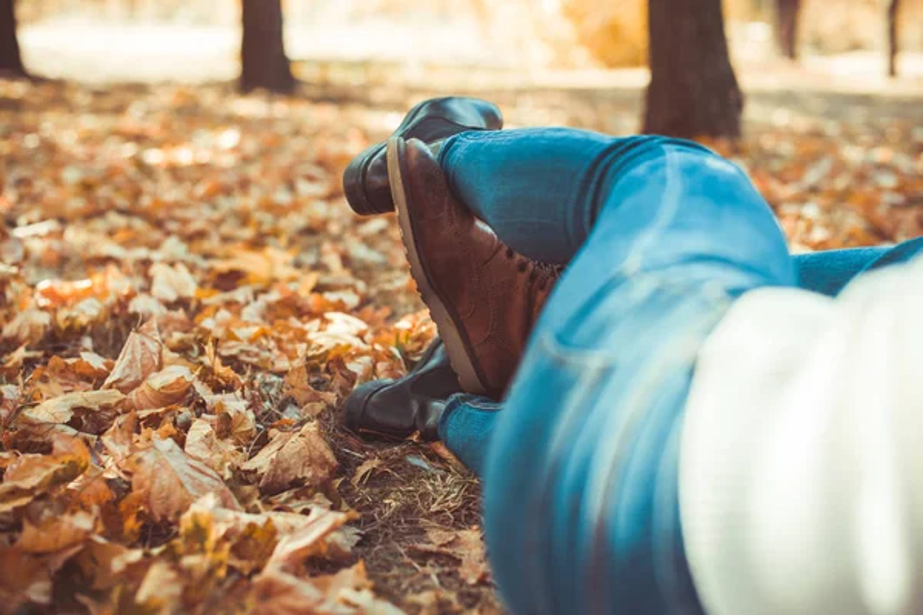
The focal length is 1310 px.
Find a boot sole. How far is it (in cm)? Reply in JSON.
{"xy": [422, 279], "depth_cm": 137.1}
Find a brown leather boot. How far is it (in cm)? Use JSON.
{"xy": [465, 272], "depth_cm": 137.8}
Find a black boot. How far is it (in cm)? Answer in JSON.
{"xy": [420, 128], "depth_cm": 141.6}
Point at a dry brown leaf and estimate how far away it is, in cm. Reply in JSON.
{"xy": [173, 480], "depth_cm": 122.8}
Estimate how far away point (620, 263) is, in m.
0.988
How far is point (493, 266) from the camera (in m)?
1.389
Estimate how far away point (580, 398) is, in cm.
94.6
